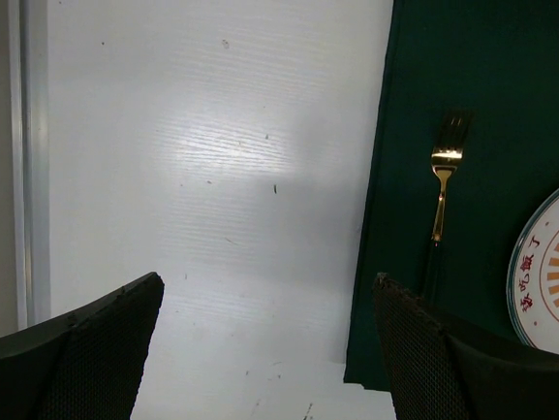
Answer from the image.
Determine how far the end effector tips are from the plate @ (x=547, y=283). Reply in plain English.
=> About 29.8 cm straight-line.
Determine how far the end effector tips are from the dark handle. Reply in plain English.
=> About 23.2 cm straight-line.
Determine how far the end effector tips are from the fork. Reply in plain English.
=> About 23.4 cm straight-line.
